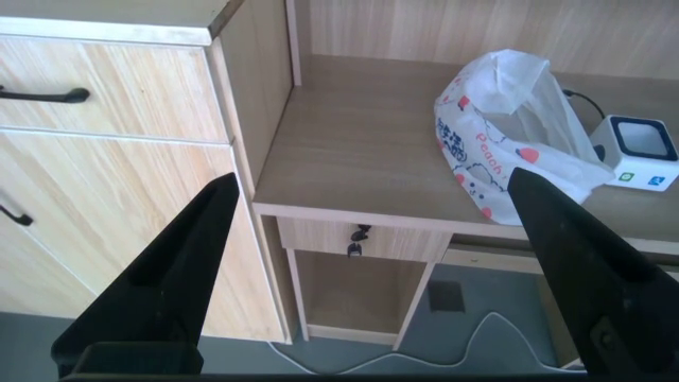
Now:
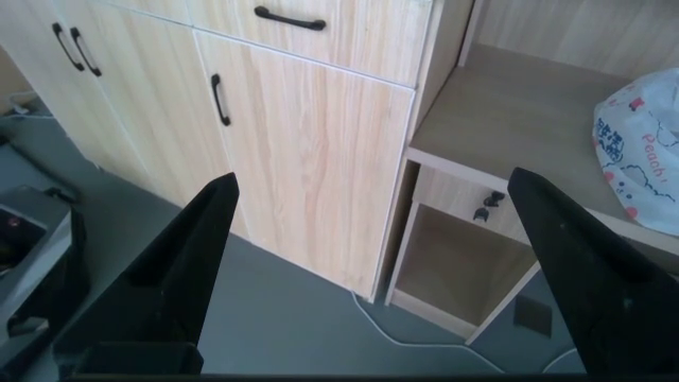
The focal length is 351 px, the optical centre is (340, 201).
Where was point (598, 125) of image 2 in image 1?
[439, 126]
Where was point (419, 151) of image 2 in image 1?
[267, 204]
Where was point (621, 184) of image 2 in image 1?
[472, 185]
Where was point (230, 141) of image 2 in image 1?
[45, 238]
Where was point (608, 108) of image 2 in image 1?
[443, 107]
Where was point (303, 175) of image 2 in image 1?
hidden
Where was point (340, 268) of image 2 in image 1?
[241, 326]
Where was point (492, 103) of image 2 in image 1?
[337, 121]
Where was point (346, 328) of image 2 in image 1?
out of view
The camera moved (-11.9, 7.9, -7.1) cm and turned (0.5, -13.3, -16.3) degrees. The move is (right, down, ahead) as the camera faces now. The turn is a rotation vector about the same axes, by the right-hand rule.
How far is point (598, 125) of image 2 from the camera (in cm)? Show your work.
Match in image 1: (439, 126)
Lens distortion: small
Corrected for the turn = (439, 126) rotated by (-0.5, 13.3, 16.3) degrees = (553, 168)
Shift in x = 553 − 598 = -45 px
Pixels from centre = 553 − 340 = 213 px
Depth = (focal length × move right − pixels from centre × move ahead) / shift = (351 × (-11.9) − 213 × (-7.1)) / (-45) = (-4176.9 − (-1512.3)) / (-45) = -2664.6 / (-45) = 59.2 cm
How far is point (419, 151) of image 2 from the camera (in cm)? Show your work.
Match in image 1: (267, 204)
Lens distortion: small
Corrected for the turn = (267, 204) rotated by (-0.5, 13.3, 16.3) degrees = (350, 198)
Shift in x = 350 − 419 = -69 px
Pixels from centre = 350 − 340 = 10 px
Depth = (focal length × move right − pixels from centre × move ahead) / shift = (351 × (-11.9) − 10 × (-7.1)) / (-69) = (-4176.9 − (-71)) / (-69) = -4105.9 / (-69) = 59.5 cm
